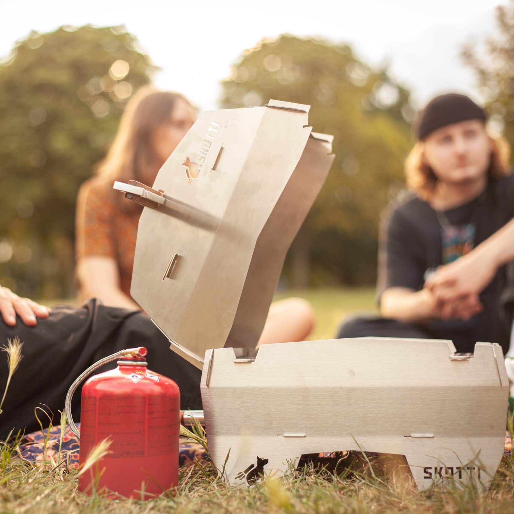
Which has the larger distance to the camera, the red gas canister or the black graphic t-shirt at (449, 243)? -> black graphic t-shirt
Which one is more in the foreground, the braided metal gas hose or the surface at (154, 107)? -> braided metal gas hose
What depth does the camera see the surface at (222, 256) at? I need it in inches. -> 32.0
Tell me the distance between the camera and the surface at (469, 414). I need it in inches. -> 29.3
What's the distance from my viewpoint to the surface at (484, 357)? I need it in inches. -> 29.4
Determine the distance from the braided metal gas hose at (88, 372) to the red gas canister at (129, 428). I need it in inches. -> 3.7
